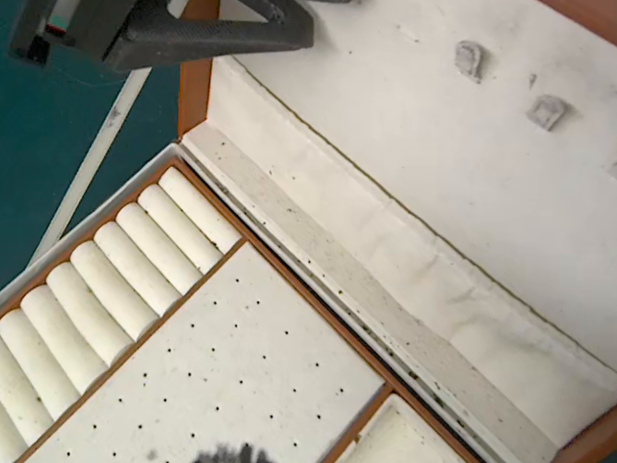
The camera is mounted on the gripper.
I need to know which of the point at (450, 219) and the point at (304, 195) is farther from the camera.
Looks like the point at (304, 195).

Which is farther out, the point at (314, 204) or the point at (393, 87)?
the point at (314, 204)

What's the camera's distance to the point at (170, 358)?
Roughly 29.4 cm from the viewpoint.

